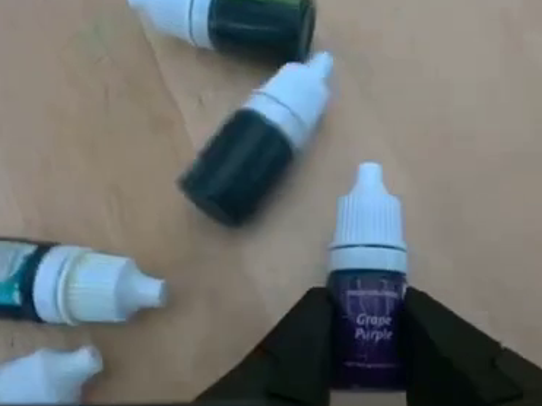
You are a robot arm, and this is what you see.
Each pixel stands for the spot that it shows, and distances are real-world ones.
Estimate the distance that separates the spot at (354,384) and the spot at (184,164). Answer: Approx. 6.9 cm
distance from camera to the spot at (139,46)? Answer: Approx. 13.6 cm
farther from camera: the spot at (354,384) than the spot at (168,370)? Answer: No
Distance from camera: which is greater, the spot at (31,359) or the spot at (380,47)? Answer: The spot at (380,47)
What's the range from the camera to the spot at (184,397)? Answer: Approx. 10.8 cm
